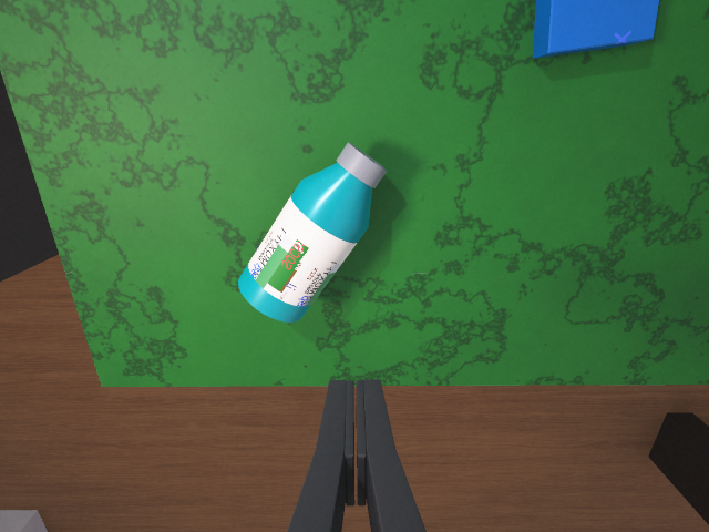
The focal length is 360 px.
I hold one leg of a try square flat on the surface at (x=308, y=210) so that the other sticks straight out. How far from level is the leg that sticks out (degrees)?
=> 59
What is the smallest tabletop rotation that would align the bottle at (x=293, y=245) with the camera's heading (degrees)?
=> 37
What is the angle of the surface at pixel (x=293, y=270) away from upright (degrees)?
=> 88
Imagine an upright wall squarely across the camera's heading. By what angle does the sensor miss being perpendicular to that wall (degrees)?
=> 22
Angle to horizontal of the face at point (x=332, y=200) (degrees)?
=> 32
